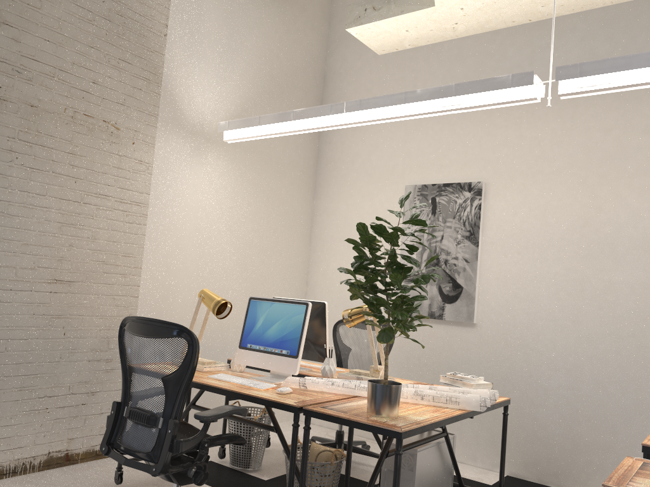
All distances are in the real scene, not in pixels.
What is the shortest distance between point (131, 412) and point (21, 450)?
1.39 m

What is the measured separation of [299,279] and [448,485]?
268cm

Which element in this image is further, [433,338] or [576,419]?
[433,338]

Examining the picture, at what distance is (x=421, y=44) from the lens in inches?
157

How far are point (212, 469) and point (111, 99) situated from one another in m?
2.68

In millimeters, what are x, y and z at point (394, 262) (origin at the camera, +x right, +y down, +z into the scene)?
(324, 47, 2623)

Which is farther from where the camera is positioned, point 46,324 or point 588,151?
point 588,151

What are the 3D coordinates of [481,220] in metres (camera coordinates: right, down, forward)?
(1.30, -0.26, 4.69)

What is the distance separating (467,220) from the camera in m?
4.74

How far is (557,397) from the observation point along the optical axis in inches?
166

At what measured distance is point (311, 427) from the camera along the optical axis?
17.6 feet

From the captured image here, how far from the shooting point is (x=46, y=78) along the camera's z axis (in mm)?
3566

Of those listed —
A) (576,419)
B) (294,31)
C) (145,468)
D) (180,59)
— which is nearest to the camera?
(145,468)

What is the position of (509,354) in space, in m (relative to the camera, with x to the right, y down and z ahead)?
(1.46, 0.81, 4.46)

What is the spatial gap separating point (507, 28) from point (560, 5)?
1513 millimetres

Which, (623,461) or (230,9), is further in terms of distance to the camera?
(230,9)

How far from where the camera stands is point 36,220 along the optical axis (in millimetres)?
3539

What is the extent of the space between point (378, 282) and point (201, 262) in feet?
5.40

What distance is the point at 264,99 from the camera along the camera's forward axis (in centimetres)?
518

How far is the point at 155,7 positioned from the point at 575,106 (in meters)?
3.29

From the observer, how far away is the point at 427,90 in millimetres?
3259

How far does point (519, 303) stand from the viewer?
446 cm

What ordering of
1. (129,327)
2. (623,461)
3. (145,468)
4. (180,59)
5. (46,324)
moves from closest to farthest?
1. (623,461)
2. (145,468)
3. (129,327)
4. (46,324)
5. (180,59)
